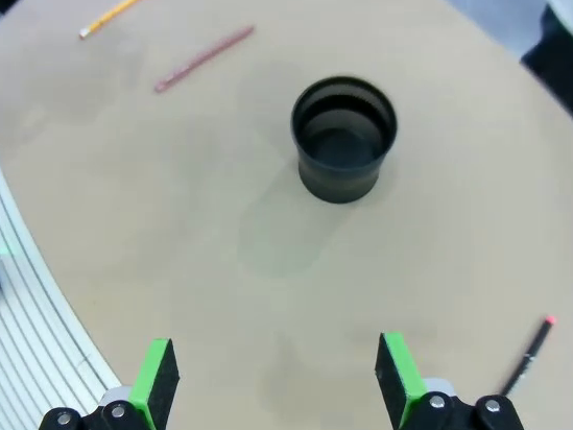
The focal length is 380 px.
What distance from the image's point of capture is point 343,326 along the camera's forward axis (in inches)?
13.67

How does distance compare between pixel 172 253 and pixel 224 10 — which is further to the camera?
pixel 224 10

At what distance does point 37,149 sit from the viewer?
0.426m

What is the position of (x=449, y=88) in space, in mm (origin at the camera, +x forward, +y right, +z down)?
(391, 186, -147)

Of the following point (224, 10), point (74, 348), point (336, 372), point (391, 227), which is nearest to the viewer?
point (336, 372)

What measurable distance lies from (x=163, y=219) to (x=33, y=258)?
33.5cm

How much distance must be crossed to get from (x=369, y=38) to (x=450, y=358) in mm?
366

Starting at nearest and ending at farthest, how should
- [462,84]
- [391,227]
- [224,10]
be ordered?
[391,227] < [462,84] < [224,10]

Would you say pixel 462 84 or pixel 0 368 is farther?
pixel 0 368

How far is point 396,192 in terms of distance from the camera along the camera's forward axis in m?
0.371

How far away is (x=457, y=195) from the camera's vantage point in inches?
14.36

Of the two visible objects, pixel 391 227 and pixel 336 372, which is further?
pixel 391 227

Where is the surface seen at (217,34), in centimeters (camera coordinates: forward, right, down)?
(43.5, -8.4, -22.7)

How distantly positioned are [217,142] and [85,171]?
0.555ft

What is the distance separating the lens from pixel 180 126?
0.409 m

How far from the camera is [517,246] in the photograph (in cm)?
34.7

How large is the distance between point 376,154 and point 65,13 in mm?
538

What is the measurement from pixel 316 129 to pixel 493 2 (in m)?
1.812

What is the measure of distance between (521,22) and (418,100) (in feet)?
5.588

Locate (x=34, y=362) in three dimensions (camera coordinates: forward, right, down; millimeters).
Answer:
(497, -418, 241)

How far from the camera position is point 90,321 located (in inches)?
14.53

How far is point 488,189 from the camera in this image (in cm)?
36.3

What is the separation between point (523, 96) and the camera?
0.382 m
